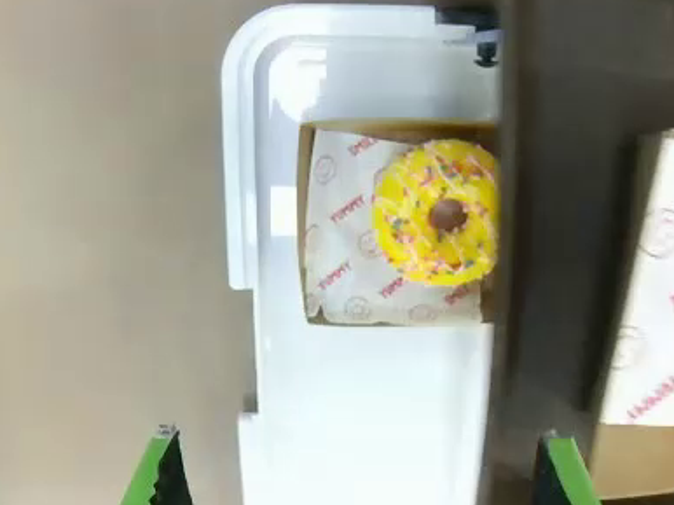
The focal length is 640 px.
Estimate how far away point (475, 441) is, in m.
0.471
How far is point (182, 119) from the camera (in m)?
0.400
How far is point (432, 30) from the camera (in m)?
0.353
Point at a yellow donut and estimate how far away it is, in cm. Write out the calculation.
Position in the image: (437, 194)
Endpoints: (436, 142), (436, 283)
Apparent size = 283 − 142 = 141 px
Physical size ≈ 8.9 cm
Distance from the camera = focal length × physical size / apparent size = 640 × 8.9 / 141 = 40.4 cm
